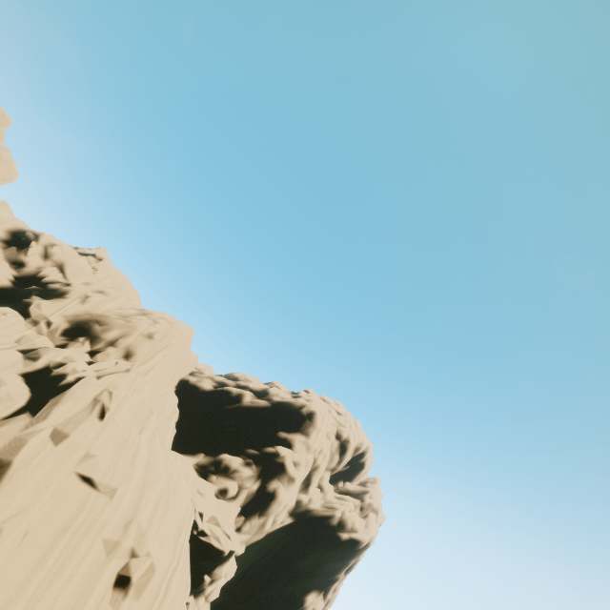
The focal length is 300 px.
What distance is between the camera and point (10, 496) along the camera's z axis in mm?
9883

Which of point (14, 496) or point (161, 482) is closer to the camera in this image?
point (14, 496)

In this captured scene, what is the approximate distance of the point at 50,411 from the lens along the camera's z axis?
42.6 ft

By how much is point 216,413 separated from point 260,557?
15319mm

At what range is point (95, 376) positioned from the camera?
16.4 meters

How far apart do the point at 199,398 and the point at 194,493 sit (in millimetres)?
11756

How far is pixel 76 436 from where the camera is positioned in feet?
41.3

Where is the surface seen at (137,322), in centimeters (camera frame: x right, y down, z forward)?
(-1321, 139, 2408)

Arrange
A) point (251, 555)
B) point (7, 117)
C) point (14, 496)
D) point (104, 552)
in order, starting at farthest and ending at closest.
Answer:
point (7, 117) > point (251, 555) > point (104, 552) > point (14, 496)

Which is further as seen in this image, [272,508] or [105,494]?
[272,508]

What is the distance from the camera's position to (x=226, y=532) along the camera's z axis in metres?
20.6

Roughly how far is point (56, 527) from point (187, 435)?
17630 mm

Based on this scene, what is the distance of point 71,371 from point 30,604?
9302 millimetres

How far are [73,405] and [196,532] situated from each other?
12.0m

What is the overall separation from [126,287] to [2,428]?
3239cm

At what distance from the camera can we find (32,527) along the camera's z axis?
33.3 ft

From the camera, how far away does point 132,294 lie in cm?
4006

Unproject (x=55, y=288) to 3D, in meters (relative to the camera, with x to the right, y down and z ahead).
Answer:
(-20.29, -1.36, 24.83)

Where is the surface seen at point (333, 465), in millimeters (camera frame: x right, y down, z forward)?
(3325, 18989, 36062)

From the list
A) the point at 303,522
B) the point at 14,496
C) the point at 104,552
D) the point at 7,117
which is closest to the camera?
the point at 14,496

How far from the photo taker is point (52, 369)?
1565cm

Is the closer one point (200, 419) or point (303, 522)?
point (200, 419)

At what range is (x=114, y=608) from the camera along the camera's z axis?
11789mm
